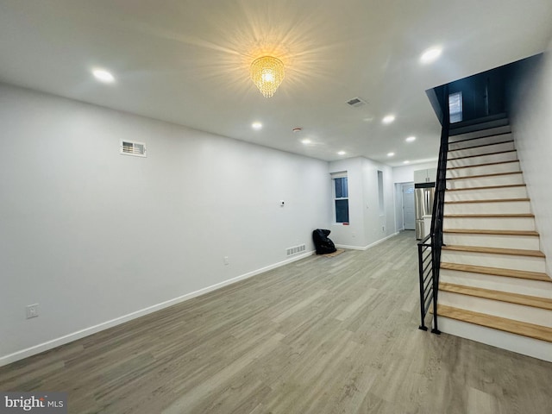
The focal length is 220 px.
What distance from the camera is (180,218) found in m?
3.47

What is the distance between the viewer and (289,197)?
18.3 ft

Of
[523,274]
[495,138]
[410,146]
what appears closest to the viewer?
[523,274]

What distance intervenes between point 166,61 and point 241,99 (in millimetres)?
940

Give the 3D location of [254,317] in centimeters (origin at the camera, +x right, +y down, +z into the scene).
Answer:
(-29, 146, 285)

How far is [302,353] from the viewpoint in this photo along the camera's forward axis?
2141 millimetres

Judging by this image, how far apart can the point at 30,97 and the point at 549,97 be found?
5.38 m

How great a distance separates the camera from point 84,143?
8.67ft

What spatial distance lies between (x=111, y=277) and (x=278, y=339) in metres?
2.25

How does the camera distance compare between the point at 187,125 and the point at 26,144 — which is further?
the point at 187,125

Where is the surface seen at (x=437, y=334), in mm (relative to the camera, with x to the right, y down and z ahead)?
(1744, 1372, 2334)

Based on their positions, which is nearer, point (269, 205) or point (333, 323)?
point (333, 323)

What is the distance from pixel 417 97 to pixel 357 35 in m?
1.66

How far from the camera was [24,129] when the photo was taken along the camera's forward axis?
230 cm

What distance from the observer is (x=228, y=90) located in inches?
99.3

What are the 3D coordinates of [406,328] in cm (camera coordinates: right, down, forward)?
(149, 138, 247)

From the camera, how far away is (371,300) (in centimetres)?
321

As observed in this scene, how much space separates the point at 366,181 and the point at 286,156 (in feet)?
9.28

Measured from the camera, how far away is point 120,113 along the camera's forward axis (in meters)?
2.94

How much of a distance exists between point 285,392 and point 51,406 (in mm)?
1820

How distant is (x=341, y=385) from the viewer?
173 cm

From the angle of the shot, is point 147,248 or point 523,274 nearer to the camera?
point 523,274

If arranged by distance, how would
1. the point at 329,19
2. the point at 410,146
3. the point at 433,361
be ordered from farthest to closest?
1. the point at 410,146
2. the point at 433,361
3. the point at 329,19
